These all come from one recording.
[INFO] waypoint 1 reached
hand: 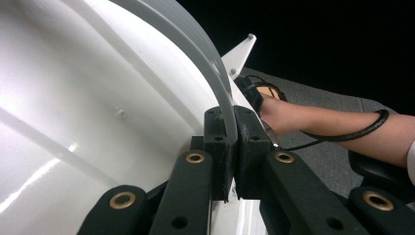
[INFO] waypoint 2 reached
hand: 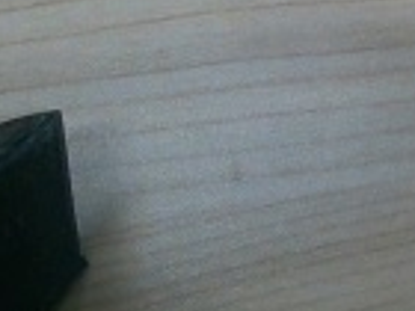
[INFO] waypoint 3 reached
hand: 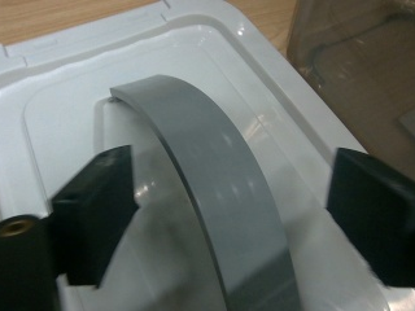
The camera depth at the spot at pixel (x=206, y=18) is 7.1 in.
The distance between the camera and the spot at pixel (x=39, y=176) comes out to 5.0 in.
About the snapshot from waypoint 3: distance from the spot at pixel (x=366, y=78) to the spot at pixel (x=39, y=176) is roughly 7.2 in
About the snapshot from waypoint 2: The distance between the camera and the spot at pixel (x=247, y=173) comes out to 4.0 in.
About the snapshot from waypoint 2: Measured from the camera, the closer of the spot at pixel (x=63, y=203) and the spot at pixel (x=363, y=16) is the spot at pixel (x=63, y=203).
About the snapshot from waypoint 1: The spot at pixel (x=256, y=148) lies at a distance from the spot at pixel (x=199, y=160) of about 0.9 in.
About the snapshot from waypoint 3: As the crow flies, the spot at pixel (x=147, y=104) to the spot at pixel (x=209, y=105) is 0.8 in.
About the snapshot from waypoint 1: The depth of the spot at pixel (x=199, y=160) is 2.9 in.
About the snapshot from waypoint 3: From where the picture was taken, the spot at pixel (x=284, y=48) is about 6.8 in away.
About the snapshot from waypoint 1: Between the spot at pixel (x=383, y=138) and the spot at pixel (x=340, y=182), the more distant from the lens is the spot at pixel (x=340, y=182).
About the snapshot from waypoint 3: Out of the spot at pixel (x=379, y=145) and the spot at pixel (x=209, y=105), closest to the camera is the spot at pixel (x=209, y=105).
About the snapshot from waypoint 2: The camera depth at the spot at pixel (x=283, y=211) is 3.9 in.
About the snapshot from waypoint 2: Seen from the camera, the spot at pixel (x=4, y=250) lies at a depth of 3.0 in.
